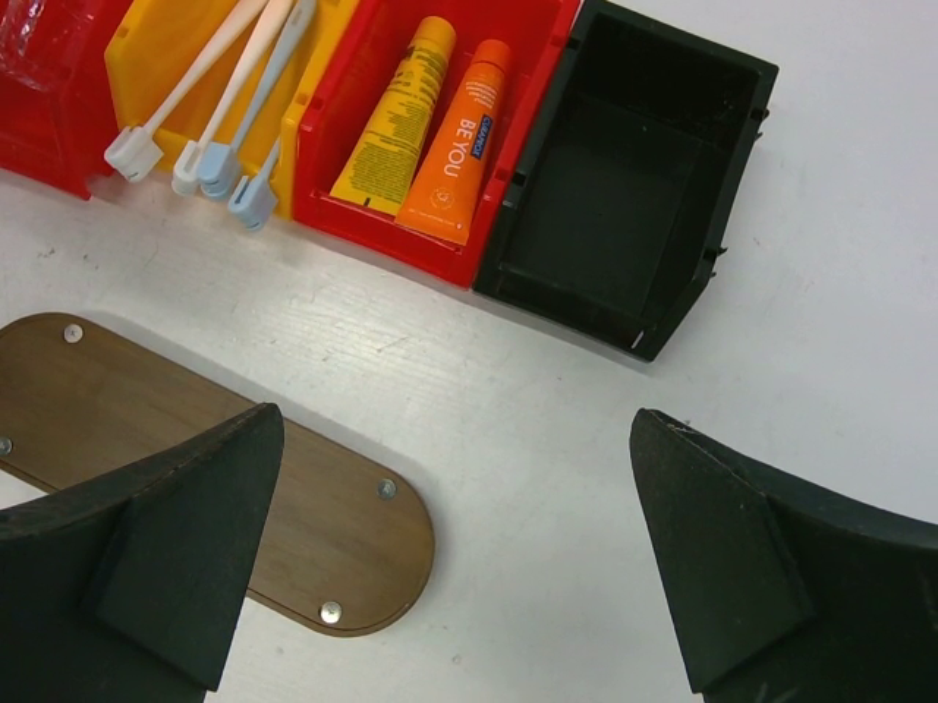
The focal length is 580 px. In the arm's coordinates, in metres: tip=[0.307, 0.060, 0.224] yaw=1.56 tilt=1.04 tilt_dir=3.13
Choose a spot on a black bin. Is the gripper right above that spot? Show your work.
Black bin: pixel (607, 240)
Going straight down, the gripper lands at: (457, 438)
Gap right in the picture ≈ 0.101 m
Gap up in the picture ≈ 0.133 m
Picture right, in the arm's axes = (cos(yaw), sin(yaw)) = (cos(1.56), sin(1.56)) = (0.011, 1.000)
Picture up, in the arm's axes = (-sin(yaw), cos(yaw)) = (-1.000, 0.011)
Move = gap right * picture right + gap up * picture up = 0.101 * (0.011, 1.000) + 0.133 * (-1.000, 0.011) = (-0.132, 0.102) m
Target = tip + move = (0.307, 0.060) + (-0.132, 0.102) = (0.175, 0.162) m
Distance to move = sqrt((-0.132)^2 + 0.102^2) = 0.167 m
Lined up (within 0.02 m)? 0.167 >= 0.02, so no
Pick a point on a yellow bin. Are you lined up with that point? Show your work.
Yellow bin: pixel (161, 35)
Going straight down, the gripper lands at: (457, 438)
Gap right in the picture ≈ -0.183 m
Gap up in the picture ≈ 0.239 m
Picture right, in the arm's axes = (cos(yaw), sin(yaw)) = (cos(1.56), sin(1.56)) = (0.011, 1.000)
Picture up, in the arm's axes = (-sin(yaw), cos(yaw)) = (-1.000, 0.011)
Move = gap right * picture right + gap up * picture up = -0.183 * (0.011, 1.000) + 0.239 * (-1.000, 0.011) = (-0.241, -0.180) m
Target = tip + move = (0.307, 0.060) + (-0.241, -0.180) = (0.066, -0.120) m
Distance to move = sqrt((-0.241)^2 + (-0.180)^2) = 0.301 m
Lined up (within 0.02 m)? 0.301 >= 0.02, so no
